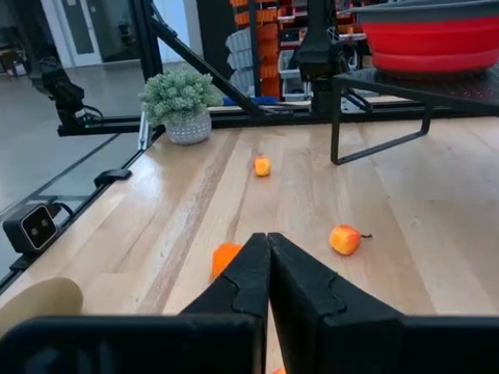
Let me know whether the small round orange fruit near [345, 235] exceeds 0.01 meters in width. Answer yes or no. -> yes
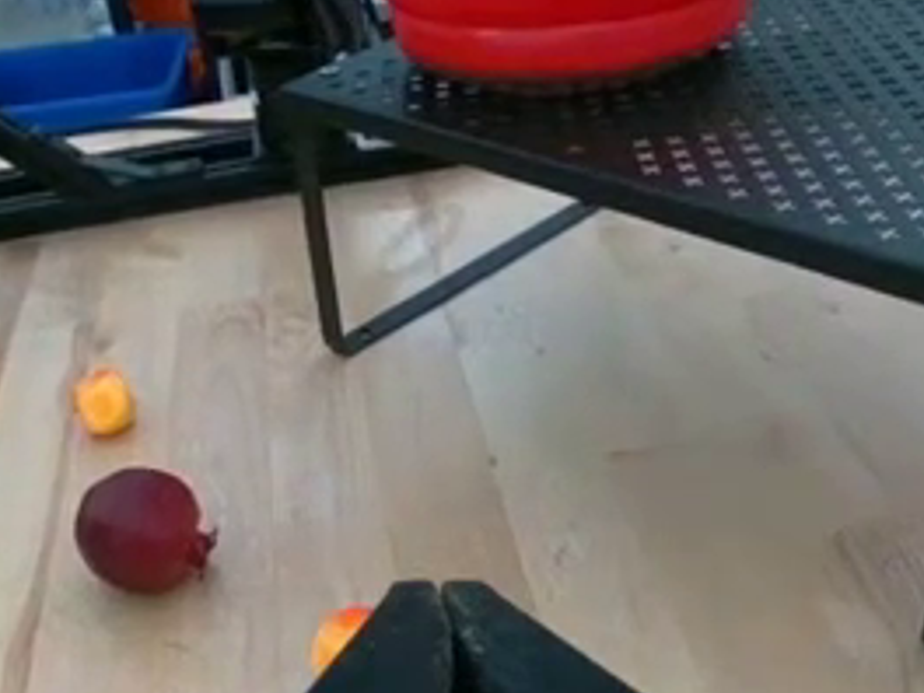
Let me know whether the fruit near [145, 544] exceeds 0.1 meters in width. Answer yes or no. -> no
